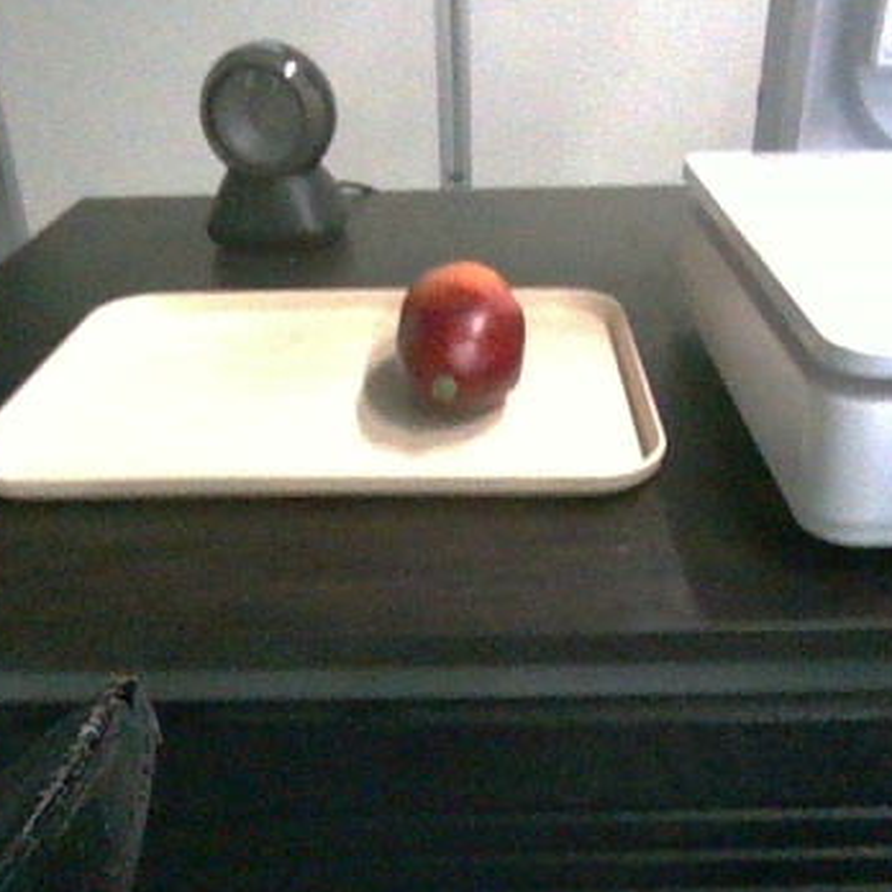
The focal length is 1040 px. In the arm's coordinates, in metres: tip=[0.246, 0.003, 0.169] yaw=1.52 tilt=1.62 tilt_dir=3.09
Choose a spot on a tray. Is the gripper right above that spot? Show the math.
Tray: at (226, 401)
Spot straight below the gripper: below the image
Error right in the image ≈ -0.133 m
Error up in the image ≈ 0.397 m
Image right, in the arm's axes = (cos(yaw), sin(yaw)) = (cos(1.52), sin(1.52)) = (0.051, 0.999)
Image up, in the arm's axes = (-sin(yaw), cos(yaw)) = (-0.999, 0.051)
Move = error right · image right + error up · image up = -0.133 · (0.051, 0.999) + 0.397 · (-0.999, 0.051) = (-0.403, -0.113) m
Goal = tip + move = (0.246, 0.003) + (-0.403, -0.113) = (-0.157, -0.110) m
Distance to move = √((-0.403)² + (-0.113)²) = 0.419 m
Lined up (within 0.02 m)? 0.419 ≥ 0.02, so no
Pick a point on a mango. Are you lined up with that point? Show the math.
Mango: at (460, 337)
Spot straight below the gripper: below the image
Error right in the image ≈ -0.016 m
Error up in the image ≈ 0.364 m
Image right, in the arm's axes = (cos(yaw), sin(yaw)) = (cos(1.52), sin(1.52)) = (0.051, 0.999)
Image up, in the arm's axes = (-sin(yaw), cos(yaw)) = (-0.999, 0.051)
Move = error right · image right + error up · image up = -0.016 · (0.051, 0.999) + 0.364 · (-0.999, 0.051) = (-0.364, 0.003) m
Goal = tip + move = (0.246, 0.003) + (-0.364, 0.003) = (-0.118, 0.006) m
Distance to move = √((-0.364)² + 0.003²) = 0.364 m
Lined up (within 0.02 m)? 0.364 ≥ 0.02, so no
